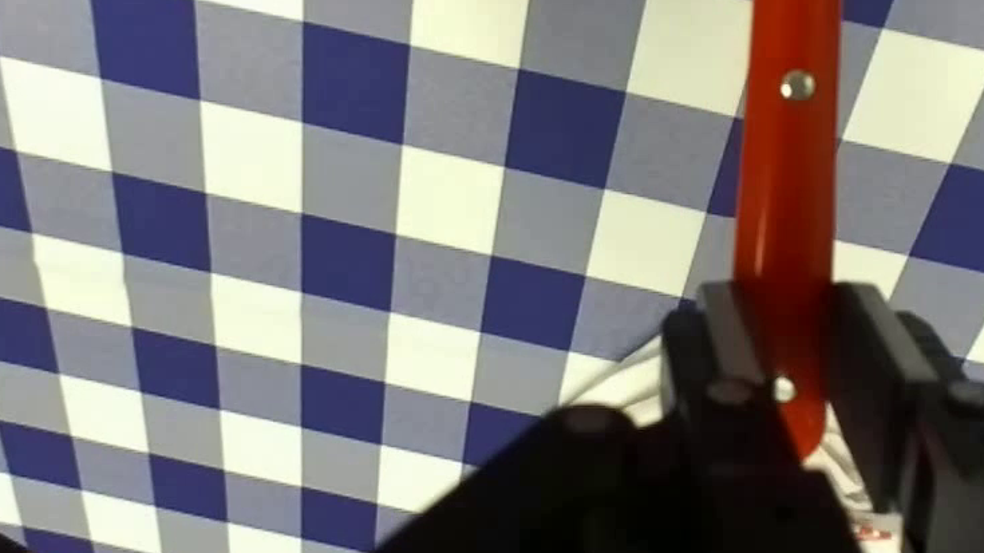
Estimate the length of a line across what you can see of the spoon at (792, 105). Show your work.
Real size ≈ 1.5 cm
Edge pixels: (745, 103), (837, 107)
Size in pixels = √((837 − 745)² + (107 − 103)²) = 92 px
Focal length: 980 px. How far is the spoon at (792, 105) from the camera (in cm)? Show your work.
Depth = focal length × real size / size in pixels = 980 × 1.5 / 92 = 16.0 cm
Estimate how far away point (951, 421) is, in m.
0.124
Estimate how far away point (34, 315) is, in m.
0.466
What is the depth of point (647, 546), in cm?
12.1
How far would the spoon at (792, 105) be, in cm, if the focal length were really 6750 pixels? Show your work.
Depth = focal length × real size / size in pixels = 6750 × 1.5 / 92 = 110.1 cm
